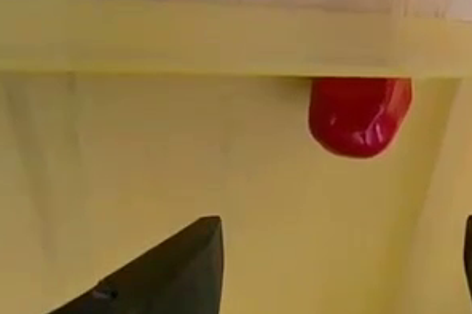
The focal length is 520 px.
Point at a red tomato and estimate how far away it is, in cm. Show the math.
Pixel: (357, 110)
Opposite edges: (310, 117), (404, 117)
Size in the image = 404 − 310 = 94 px
Physical size ≈ 2.7 cm
Distance = focal length × physical size / size in the image = 520 × 2.7 / 94 = 14.9 cm
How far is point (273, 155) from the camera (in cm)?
18.2
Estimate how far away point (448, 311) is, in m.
0.209
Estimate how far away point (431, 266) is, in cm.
21.9
